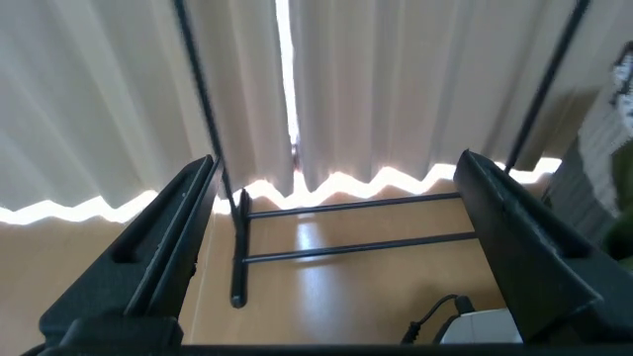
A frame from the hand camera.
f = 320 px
The estimated depth of the point at (163, 107) from the camera is 0.865 m.
The distance from the camera to the point at (107, 48) is 0.729 m.
Going straight from the point at (466, 56) to the point at (68, 72) covers 1.002 m.
The camera is separated from the point at (480, 44) by 0.818 m.
Between the point at (275, 168) and the point at (68, 72), the one that comes first in depth is the point at (68, 72).
The distance from the camera to the point at (466, 56) is 0.839 m.
